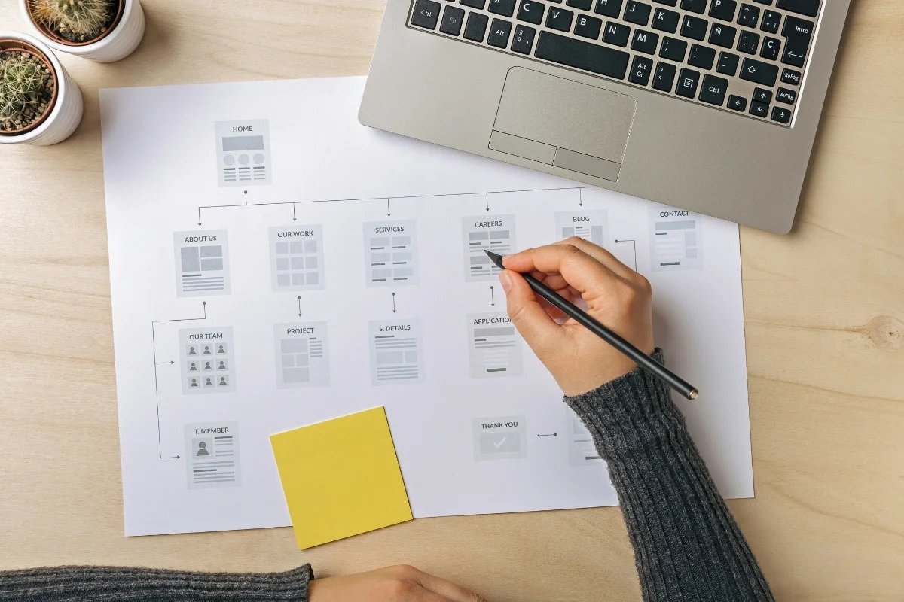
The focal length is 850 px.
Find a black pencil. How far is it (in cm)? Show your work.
Location: (606, 334)
Edge pixels: (484, 251), (696, 395)
Size in pixels = √((696 − 484)² + (395 − 251)²) = 256 px
Physical size ≈ 15.6 cm
Depth = focal length × physical size / size in pixels = 850 × 15.6 / 256 = 51.8 cm
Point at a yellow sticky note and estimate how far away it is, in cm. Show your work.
Location: (340, 478)
Edge pixels: (288, 505), (393, 451)
Size in pixels = √((393 − 288)² + (505 − 451)²) = 118 px
Physical size ≈ 8.0 cm
Depth = focal length × physical size / size in pixels = 850 × 8.0 / 118 = 57.6 cm
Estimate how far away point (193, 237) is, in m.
0.584
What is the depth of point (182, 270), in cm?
58.4
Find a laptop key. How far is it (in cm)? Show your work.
Location: (581, 55)
Edge pixels: (537, 44), (627, 67)
Size in pixels = √((627 − 537)² + (67 − 44)²) = 93 px
Physical size ≈ 6.0 cm
Depth = focal length × physical size / size in pixels = 850 × 6.0 / 93 = 54.8 cm
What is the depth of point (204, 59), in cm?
58.2
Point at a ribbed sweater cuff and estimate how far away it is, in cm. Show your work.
Location: (630, 412)
Edge pixels: (580, 418), (676, 407)
Size in pixels = √((676 − 580)² + (418 − 407)²) = 97 px
Physical size ≈ 6.2 cm
Depth = focal length × physical size / size in pixels = 850 × 6.2 / 97 = 54.3 cm
